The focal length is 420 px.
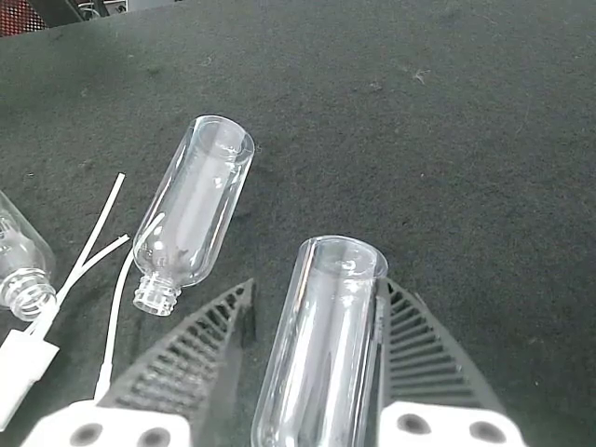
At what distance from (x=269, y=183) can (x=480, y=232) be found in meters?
0.12

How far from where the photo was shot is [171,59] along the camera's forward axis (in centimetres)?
32.4

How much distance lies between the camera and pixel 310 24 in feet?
1.05

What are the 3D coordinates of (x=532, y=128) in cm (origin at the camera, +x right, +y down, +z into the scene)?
(13.5, -5.1, 23.8)

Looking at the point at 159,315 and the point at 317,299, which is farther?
the point at 159,315

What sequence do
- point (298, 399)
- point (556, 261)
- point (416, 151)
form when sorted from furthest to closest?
1. point (416, 151)
2. point (556, 261)
3. point (298, 399)

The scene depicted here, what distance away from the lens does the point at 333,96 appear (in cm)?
27.5

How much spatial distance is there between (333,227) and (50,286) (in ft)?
0.48

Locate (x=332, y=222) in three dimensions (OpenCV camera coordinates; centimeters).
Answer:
(2.2, 0.2, 22.4)

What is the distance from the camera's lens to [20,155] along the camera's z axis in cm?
29.0

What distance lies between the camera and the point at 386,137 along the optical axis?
0.819 ft

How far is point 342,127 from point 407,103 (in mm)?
43

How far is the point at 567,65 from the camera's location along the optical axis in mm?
260

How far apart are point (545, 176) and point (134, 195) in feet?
0.75

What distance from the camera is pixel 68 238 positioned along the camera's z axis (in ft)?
0.80

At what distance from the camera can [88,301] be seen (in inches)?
8.67

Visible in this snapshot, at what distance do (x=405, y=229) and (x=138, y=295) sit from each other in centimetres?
13.4

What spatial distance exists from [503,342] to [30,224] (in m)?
0.26

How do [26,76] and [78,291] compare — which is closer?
[78,291]

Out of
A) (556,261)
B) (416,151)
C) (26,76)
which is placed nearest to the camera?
(556,261)

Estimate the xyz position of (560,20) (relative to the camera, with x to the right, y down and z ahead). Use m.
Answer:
(0.180, -0.133, 0.283)

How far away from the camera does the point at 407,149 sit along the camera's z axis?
24.3cm

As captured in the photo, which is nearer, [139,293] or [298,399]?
[298,399]
